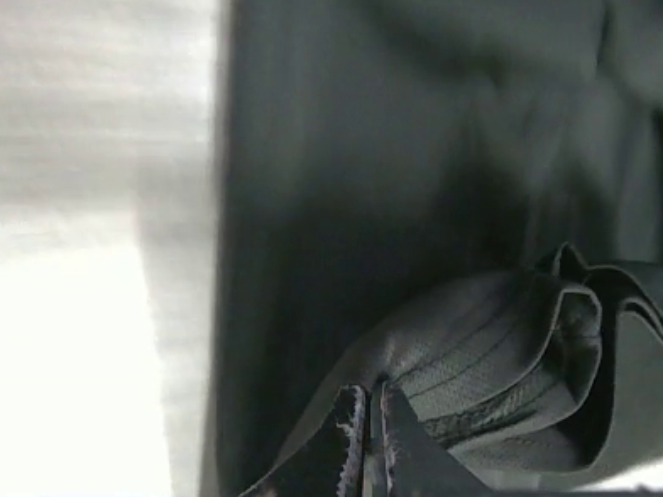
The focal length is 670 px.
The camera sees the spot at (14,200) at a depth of 16.2 cm.
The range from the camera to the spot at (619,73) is 21.0 cm.
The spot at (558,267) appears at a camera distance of 20.6 cm.
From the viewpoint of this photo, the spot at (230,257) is 19.1 cm away.
